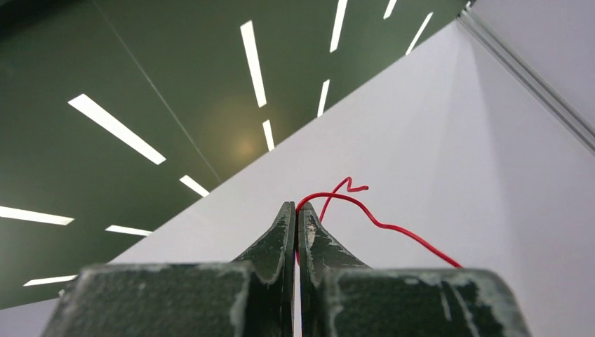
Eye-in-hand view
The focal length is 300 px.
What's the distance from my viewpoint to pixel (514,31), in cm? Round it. Roughly 76 cm.
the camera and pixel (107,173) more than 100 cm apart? Yep.
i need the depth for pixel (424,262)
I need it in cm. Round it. Roughly 70 cm.
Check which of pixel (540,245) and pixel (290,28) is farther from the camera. Pixel (290,28).
